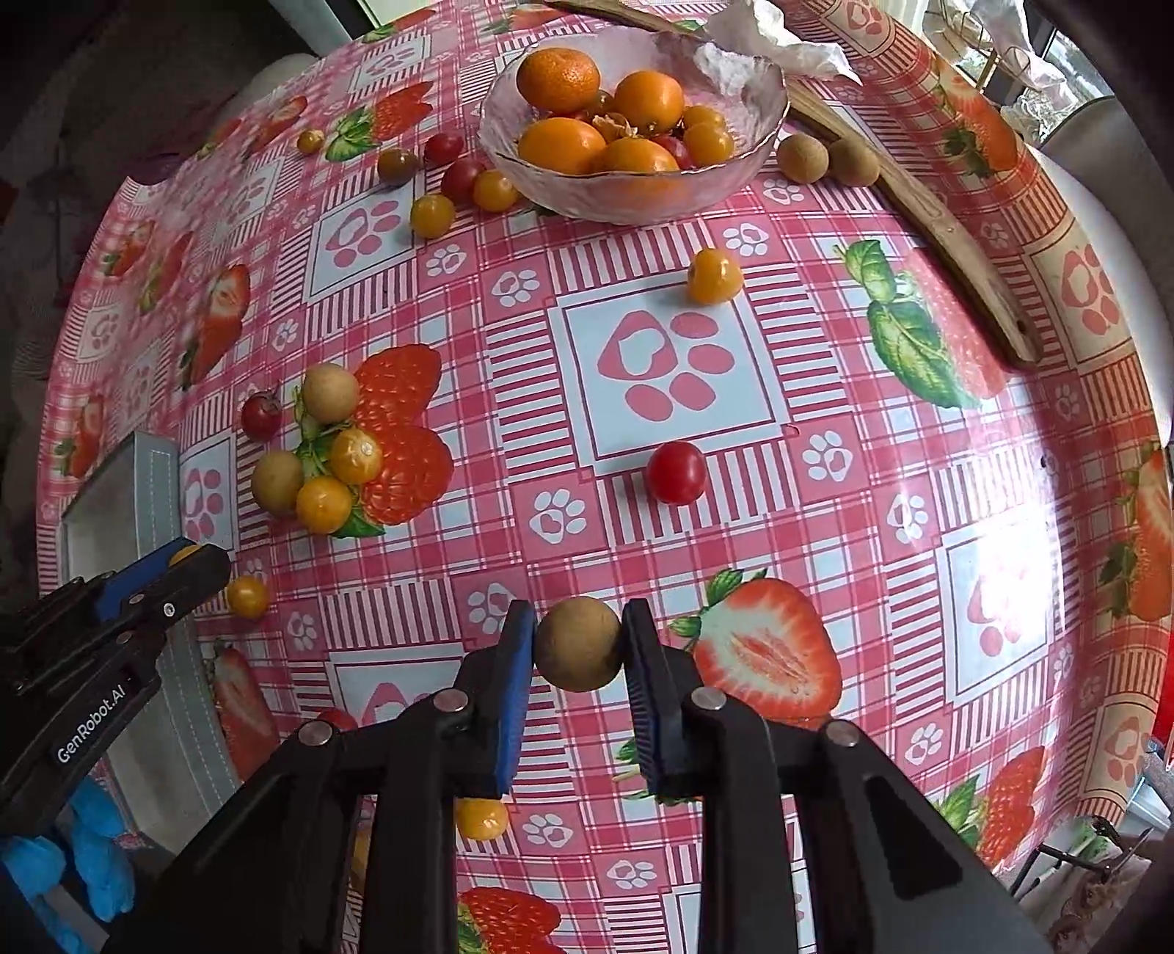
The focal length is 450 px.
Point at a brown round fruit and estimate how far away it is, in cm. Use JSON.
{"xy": [577, 641], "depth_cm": 10.6}
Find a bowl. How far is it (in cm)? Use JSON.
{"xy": [593, 194], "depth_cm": 12.5}
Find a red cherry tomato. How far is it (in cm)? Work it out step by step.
Location: (674, 475)
Edge pixels: (669, 441), (681, 505)
Span in the image = sqrt((681 - 669)^2 + (505 - 441)^2) = 65 px
Physical span ≈ 2.0 cm
Depth = focal length * physical span / span in the image = 450 * 2.0 / 65 = 13.8 cm
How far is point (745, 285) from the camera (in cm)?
15.2
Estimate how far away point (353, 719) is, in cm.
16.1
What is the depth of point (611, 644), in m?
0.108
